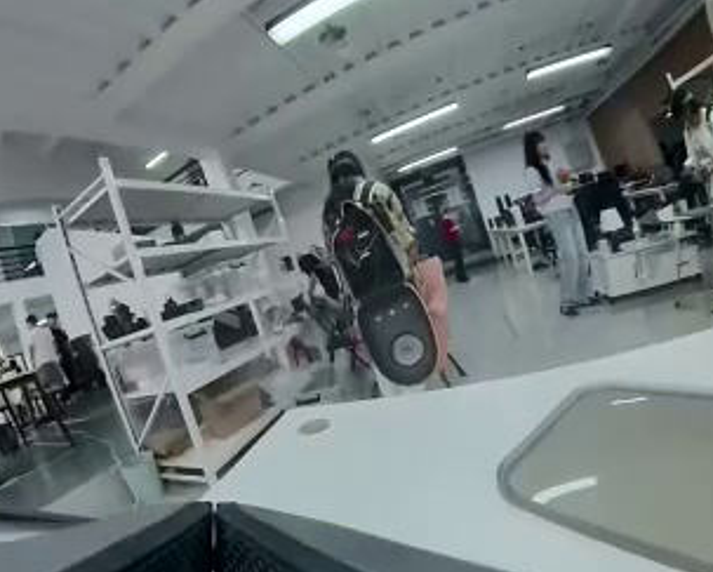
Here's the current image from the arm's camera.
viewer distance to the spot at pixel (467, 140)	19.7 feet.
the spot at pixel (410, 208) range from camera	19.7 feet.
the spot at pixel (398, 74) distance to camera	13.7 feet.
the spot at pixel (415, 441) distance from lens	1.6 feet.
